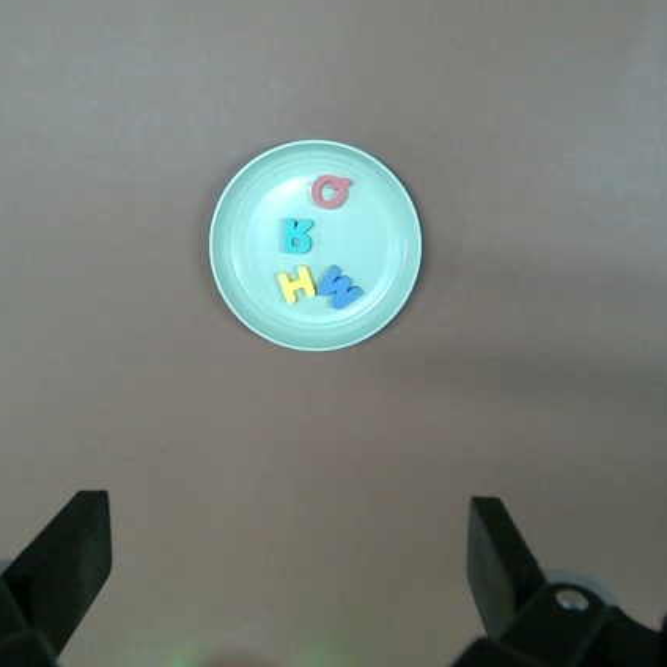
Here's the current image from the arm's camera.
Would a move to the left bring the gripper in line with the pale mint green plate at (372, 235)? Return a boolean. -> false
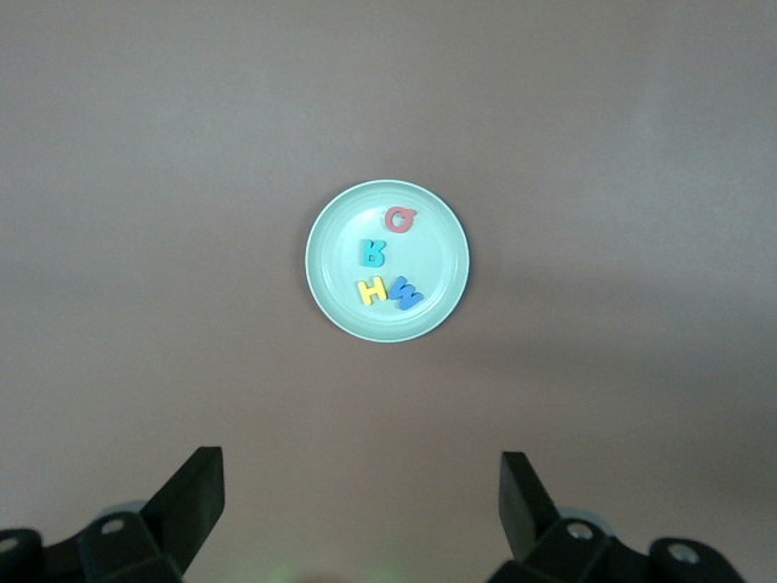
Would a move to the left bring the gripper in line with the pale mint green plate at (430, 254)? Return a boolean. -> false
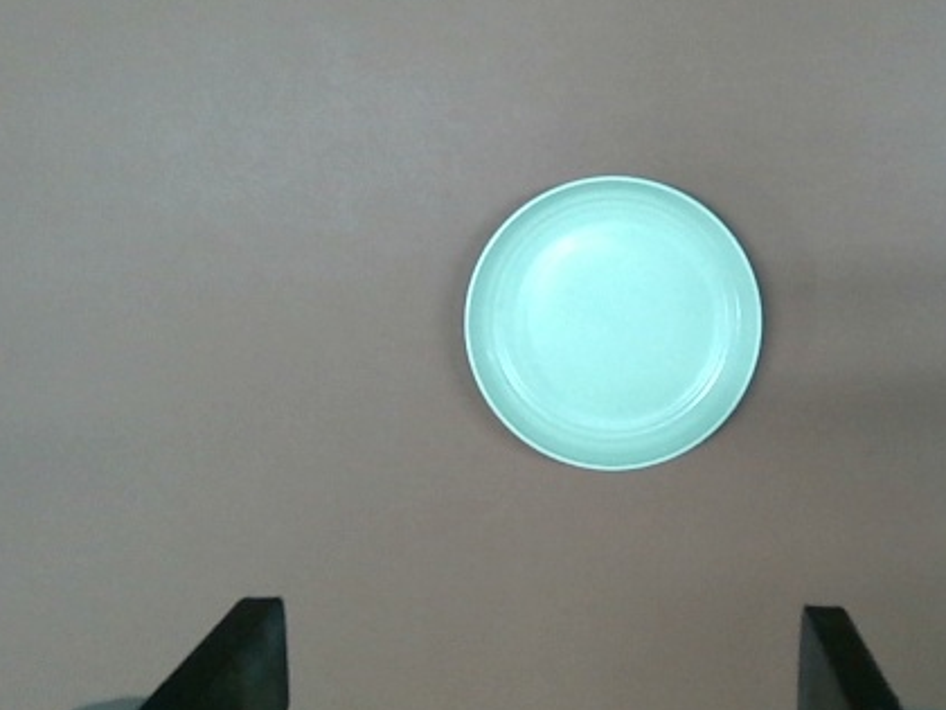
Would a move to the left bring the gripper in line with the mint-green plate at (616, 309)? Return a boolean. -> false
